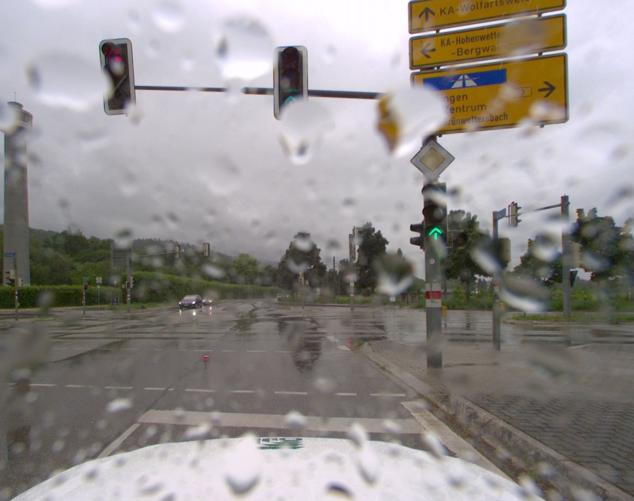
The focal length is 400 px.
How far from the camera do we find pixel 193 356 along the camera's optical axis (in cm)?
873

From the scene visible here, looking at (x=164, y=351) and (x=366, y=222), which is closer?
(x=164, y=351)

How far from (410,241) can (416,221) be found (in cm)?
39

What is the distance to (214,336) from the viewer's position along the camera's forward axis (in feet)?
42.5

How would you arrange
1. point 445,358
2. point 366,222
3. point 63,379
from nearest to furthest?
point 63,379 → point 445,358 → point 366,222

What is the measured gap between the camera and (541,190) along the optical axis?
7.97 m

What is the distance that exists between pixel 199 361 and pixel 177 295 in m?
48.4

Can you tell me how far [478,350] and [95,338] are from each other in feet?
37.9

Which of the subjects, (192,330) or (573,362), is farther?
(192,330)

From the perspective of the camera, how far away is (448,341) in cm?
1188

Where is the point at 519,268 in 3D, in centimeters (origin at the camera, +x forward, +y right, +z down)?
(5578, 2577, 251)

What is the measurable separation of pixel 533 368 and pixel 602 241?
36.3m

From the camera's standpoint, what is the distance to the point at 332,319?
69.2 feet

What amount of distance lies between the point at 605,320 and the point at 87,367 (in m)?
19.9

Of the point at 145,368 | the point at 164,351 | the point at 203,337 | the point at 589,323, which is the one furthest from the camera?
the point at 589,323

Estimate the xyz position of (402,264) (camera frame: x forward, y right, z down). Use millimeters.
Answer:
(8156, 1618, 304)

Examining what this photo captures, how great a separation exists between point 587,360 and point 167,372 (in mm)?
8570

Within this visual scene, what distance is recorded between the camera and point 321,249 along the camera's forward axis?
55305 millimetres

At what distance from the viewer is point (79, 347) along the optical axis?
10.2 meters

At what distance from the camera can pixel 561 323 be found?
17.8 meters

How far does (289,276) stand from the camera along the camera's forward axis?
53919 mm

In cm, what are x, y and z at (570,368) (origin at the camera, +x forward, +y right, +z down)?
(786, 461, 219)

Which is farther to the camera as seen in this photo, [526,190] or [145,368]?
[526,190]
